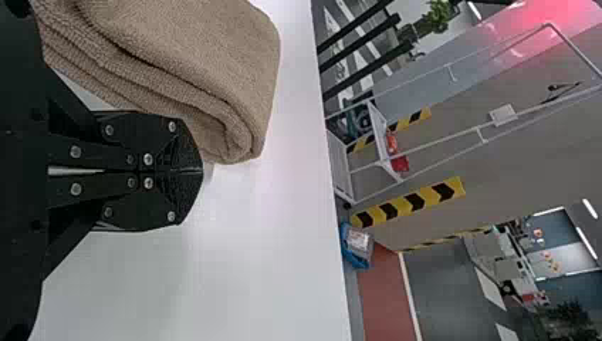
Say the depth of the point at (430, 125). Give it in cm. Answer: I'd say 217.3 centimeters.
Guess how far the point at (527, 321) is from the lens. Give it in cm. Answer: About 829.2 centimeters from the camera.
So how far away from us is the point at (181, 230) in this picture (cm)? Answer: The point at (181, 230) sits about 22.4 centimeters away.
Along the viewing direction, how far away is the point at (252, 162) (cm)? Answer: I'd say 32.0 centimeters.
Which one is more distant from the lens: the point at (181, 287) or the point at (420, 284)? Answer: I think the point at (420, 284).
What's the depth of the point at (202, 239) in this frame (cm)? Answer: About 23.6 centimeters.
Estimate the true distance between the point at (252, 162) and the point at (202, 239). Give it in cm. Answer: About 10.7 centimeters, straight-line.
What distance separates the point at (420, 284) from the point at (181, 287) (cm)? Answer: ~321.0 centimeters
